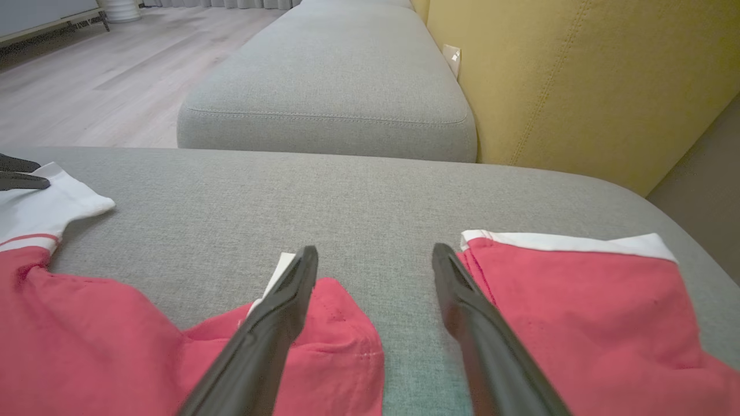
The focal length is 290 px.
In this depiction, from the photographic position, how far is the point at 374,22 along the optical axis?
87.3cm

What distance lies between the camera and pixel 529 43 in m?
0.401

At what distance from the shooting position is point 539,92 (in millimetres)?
403

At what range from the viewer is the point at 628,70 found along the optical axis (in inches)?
13.83

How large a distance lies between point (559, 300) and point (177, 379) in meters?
0.187

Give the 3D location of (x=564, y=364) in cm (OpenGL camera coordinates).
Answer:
(8.1, -5.6, -11.7)

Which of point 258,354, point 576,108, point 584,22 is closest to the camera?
point 258,354

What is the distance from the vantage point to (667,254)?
16.6cm

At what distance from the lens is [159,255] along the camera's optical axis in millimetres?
197

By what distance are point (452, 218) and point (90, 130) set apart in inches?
57.19

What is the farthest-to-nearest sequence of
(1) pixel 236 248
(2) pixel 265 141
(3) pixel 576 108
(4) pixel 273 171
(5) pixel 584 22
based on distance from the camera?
(2) pixel 265 141
(3) pixel 576 108
(5) pixel 584 22
(4) pixel 273 171
(1) pixel 236 248

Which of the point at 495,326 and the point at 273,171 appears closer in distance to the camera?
the point at 495,326

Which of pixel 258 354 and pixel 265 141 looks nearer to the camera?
pixel 258 354

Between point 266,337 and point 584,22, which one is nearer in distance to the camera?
point 266,337

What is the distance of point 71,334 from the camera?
0.140 meters

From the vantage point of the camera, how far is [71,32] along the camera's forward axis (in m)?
2.115

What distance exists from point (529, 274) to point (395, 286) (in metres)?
0.081

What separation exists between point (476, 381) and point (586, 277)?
0.423 feet

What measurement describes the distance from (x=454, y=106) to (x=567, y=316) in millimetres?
479

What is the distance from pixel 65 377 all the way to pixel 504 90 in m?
0.587

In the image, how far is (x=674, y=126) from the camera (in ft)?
1.309

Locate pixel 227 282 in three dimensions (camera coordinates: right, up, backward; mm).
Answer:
(-93, -33, -184)

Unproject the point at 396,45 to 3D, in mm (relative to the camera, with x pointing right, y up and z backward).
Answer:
(64, 466, -706)
